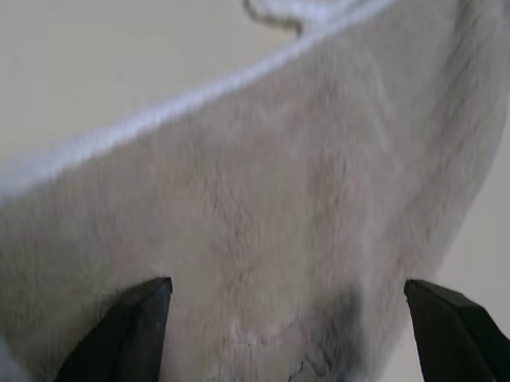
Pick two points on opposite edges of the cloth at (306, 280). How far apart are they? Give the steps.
True span ~ 13.8 cm
Edges: (177, 99), (377, 379)
Apparent span = sqrt((377 - 177)**2 + (379 - 99)**2) = 344 px
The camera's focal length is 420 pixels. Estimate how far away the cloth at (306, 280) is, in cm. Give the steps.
Depth = focal length * true span / apparent span = 420 * 13.8 / 344 = 16.8 cm
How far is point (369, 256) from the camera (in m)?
0.178
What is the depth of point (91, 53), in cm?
16.1
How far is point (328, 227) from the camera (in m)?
0.173
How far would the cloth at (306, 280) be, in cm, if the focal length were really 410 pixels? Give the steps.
Depth = focal length * true span / apparent span = 410 * 13.8 / 344 = 16.4 cm
